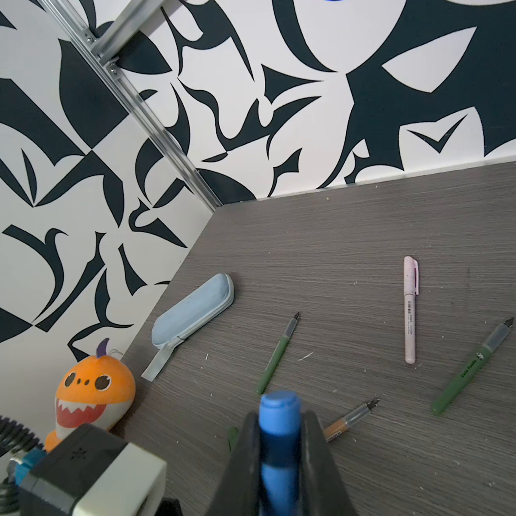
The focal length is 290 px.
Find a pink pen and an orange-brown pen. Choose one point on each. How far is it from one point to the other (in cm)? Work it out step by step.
Pink pen: pixel (411, 265), depth ≈ 38.6 cm
Orange-brown pen: pixel (360, 413), depth ≈ 31.4 cm
Offset across the image ≈ 17.2 cm
Depth offset = 38.6 - 31.4 = 7.2 cm
Straight-line distance = √(offset across the image² + depth offset²) = √(17.2² + 7.2²) = 18.6 cm
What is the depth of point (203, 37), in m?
0.507
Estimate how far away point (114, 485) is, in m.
0.115
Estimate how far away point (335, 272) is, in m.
0.462
